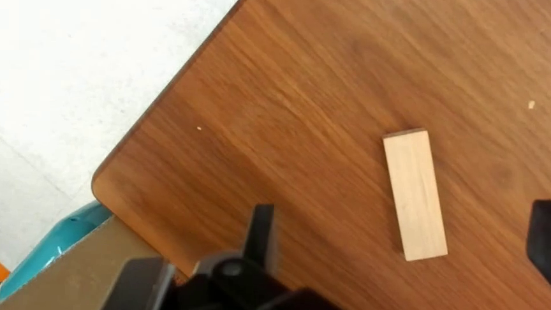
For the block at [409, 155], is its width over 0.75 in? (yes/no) yes
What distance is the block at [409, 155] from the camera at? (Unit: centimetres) 31.3 cm
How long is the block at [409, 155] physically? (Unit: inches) 3.6 in
